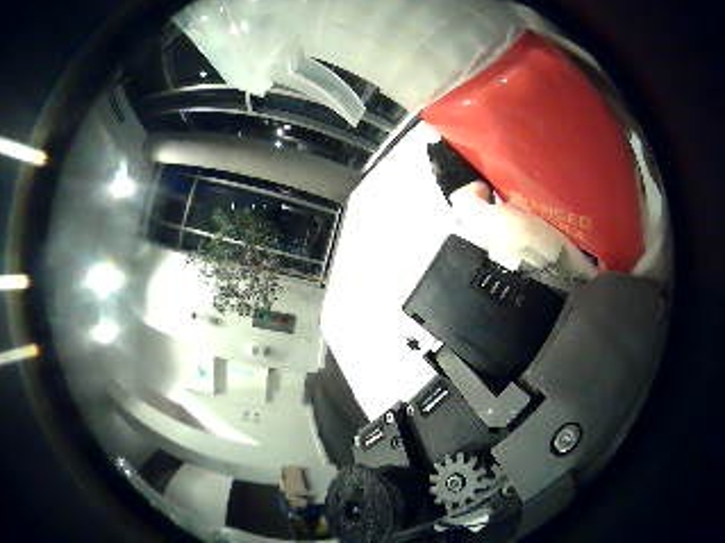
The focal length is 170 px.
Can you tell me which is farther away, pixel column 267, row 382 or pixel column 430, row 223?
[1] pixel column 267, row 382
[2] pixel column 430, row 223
[1]
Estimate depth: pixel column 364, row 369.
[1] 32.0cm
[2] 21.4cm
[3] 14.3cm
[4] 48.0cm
[4]
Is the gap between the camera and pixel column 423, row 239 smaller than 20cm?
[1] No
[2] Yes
[1]
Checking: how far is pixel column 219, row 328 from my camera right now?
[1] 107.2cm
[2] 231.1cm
[2]
